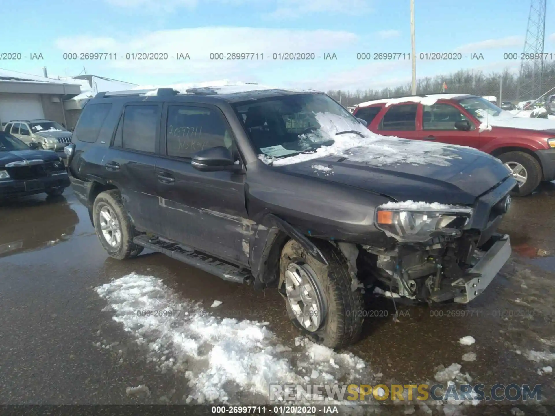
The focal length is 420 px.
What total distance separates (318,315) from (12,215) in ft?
24.5

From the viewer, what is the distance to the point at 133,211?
4781 mm

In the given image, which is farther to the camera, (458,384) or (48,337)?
(48,337)

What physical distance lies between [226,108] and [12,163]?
21.8 feet

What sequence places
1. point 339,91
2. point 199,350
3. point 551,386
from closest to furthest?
point 551,386 < point 199,350 < point 339,91

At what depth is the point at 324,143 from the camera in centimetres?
384

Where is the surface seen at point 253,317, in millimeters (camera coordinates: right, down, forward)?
(-214, 985, 3723)

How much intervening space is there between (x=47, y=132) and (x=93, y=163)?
1499 cm

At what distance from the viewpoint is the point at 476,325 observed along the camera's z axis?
11.1 feet

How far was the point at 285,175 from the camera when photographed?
10.3 ft

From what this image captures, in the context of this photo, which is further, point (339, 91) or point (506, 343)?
point (339, 91)

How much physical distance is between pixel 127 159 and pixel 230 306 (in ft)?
6.60

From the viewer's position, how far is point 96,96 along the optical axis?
17.9 feet

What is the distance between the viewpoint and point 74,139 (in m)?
5.64

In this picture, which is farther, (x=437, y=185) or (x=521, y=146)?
(x=521, y=146)

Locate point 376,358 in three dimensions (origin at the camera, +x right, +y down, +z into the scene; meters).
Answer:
(0.73, 1.11, 3.07)

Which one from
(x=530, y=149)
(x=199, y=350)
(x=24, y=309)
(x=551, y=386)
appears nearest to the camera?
(x=551, y=386)

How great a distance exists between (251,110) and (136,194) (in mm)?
1745

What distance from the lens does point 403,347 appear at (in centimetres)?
319

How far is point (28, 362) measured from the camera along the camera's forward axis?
3.28 metres

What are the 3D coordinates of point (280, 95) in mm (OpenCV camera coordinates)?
(33, -1109, 4105)

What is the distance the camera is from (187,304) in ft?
13.3

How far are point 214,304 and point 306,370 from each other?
1324 millimetres
